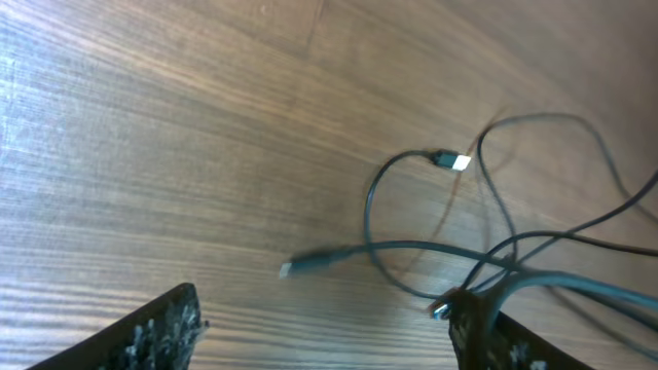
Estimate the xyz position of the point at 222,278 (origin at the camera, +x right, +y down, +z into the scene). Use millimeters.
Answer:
(-68, 58, 211)

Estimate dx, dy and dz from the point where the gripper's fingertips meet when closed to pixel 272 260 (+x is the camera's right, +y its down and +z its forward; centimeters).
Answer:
(-3.7, 1.7, 13.0)

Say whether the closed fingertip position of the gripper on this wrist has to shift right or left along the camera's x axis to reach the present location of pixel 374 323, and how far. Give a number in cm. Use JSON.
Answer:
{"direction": "right", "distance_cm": 3.7}

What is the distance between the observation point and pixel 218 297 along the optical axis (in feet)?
0.689

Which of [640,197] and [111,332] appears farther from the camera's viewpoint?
[640,197]

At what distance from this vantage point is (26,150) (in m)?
0.165

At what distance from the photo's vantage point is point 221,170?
208 millimetres

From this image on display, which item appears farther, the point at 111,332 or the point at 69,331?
the point at 69,331

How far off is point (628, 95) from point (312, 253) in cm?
49.4

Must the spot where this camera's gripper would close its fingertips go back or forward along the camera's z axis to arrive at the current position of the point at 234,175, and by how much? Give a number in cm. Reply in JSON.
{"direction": "forward", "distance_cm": 11.7}

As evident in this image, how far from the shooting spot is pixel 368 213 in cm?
25.9

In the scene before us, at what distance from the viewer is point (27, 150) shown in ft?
0.542

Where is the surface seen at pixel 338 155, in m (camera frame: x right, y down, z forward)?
(0.007, -0.022, 0.246)

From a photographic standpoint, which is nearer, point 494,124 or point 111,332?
point 111,332

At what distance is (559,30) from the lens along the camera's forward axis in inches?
14.52

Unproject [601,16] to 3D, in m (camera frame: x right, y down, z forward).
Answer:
(0.337, -0.210, 0.409)

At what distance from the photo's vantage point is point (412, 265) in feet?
0.923

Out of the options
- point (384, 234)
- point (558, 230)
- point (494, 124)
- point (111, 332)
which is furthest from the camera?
point (558, 230)

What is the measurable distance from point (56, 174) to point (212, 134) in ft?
0.268

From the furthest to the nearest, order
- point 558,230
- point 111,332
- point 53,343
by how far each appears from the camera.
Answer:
point 558,230, point 53,343, point 111,332

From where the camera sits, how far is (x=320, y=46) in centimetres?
23.7

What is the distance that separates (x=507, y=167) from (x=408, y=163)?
12.8cm

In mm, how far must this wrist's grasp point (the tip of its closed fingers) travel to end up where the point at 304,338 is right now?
162

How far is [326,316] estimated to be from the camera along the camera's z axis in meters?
0.246

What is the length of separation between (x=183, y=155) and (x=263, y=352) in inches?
5.50

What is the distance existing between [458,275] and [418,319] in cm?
5.6

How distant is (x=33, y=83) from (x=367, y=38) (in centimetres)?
20.8
